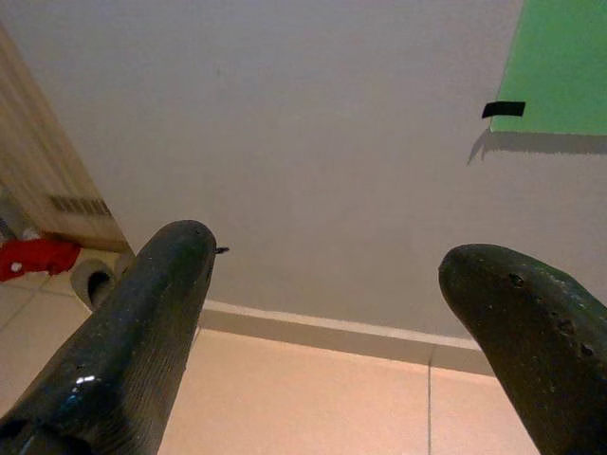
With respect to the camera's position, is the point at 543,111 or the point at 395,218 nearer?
the point at 543,111

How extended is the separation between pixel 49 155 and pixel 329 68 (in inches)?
30.17

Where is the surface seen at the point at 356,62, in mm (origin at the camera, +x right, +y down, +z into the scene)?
(69, -197, 464)

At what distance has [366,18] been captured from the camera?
0.430 meters

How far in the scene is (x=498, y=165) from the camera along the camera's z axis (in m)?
0.498

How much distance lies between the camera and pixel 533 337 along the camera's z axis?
0.070 metres

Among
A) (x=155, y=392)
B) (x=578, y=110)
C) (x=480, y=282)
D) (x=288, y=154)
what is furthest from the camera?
(x=288, y=154)

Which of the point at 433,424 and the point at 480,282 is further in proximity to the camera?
the point at 433,424

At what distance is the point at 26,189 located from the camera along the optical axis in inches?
39.83

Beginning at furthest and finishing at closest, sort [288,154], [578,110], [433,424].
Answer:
[433,424], [288,154], [578,110]

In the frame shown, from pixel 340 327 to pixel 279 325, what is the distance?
139 mm

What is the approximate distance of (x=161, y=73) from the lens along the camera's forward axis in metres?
0.545

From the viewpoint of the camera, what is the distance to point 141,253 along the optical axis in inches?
3.18

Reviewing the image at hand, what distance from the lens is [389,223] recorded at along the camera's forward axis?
2.004 ft

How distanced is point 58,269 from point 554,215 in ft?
3.936

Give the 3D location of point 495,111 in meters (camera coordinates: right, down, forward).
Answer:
(0.235, -0.134, 0.454)

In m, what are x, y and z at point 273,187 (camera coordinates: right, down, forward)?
(-0.043, -0.059, 0.625)

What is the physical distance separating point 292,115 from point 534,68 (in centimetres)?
29.3

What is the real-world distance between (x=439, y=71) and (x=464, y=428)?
660 millimetres

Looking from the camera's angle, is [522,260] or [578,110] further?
[578,110]

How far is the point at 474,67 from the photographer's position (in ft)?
1.411

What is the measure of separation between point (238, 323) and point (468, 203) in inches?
22.52

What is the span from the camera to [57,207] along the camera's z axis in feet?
3.365
